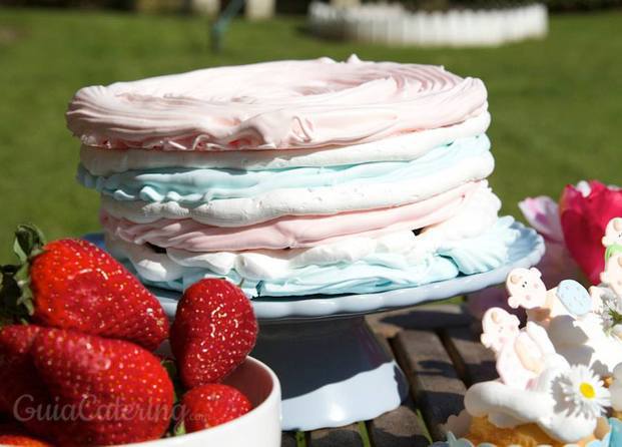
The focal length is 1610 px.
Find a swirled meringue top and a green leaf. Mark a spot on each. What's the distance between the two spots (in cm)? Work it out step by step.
Swirled meringue top: at (274, 107), depth ≈ 83.0 cm
Green leaf: at (28, 242), depth ≈ 69.5 cm
Gap across the image ≈ 12.4 cm
Depth gap = 83.0 − 69.5 = 13.5 cm
Total distance = √(gap across the image² + depth gap²) = √(12.4² + 13.5²) = 18.3 cm
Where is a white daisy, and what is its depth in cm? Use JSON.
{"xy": [584, 392], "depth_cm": 72.2}
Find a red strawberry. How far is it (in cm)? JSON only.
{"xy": [211, 332], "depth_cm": 71.4}
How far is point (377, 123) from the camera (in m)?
0.827
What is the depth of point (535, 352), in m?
0.749
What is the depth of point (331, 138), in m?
0.814
